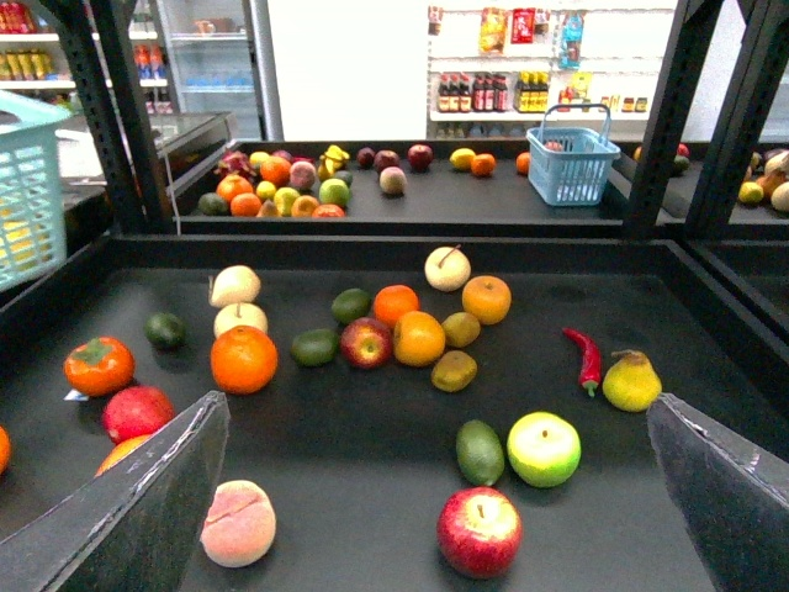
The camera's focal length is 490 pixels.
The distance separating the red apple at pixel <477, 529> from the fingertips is 42 centimetres.
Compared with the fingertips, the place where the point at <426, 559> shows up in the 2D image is lower.
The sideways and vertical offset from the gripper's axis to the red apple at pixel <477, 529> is 7 centimetres to the right and 35 centimetres down.
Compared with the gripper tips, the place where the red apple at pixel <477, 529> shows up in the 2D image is lower.
